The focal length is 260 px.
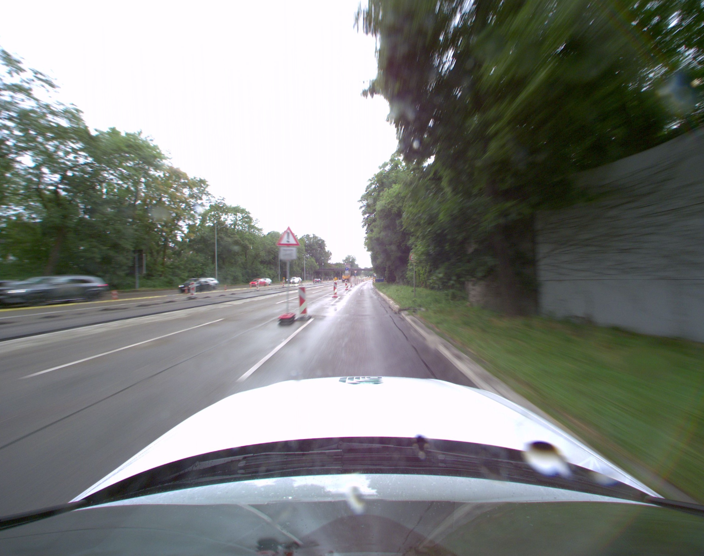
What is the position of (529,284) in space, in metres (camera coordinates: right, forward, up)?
(5.08, 7.75, -0.23)

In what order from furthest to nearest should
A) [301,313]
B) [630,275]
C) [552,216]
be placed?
[301,313]
[552,216]
[630,275]

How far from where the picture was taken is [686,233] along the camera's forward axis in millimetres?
5486

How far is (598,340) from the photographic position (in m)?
4.52

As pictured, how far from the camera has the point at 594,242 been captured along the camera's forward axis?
719cm

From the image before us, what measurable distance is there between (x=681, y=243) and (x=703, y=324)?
168 centimetres

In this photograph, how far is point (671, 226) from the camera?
5.80 meters

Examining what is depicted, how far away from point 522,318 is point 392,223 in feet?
86.1

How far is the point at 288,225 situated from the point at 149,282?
105 feet

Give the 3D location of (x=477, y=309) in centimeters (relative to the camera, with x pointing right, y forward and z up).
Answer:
(406, 889, -112)

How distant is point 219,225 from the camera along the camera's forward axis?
4639cm

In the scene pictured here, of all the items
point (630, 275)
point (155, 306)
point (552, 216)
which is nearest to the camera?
point (630, 275)

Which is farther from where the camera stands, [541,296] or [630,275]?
[541,296]

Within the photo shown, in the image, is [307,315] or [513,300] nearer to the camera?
[513,300]

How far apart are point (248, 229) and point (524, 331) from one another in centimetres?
5471

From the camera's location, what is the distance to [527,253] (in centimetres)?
809

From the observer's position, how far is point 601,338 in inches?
194

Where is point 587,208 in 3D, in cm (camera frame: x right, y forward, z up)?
(636, 727, 186)

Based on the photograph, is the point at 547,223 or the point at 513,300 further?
the point at 547,223

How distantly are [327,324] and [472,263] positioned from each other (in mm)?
4784

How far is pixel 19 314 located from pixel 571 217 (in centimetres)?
2153

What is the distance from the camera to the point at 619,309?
6787 millimetres

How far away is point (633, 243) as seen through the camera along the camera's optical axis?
256 inches
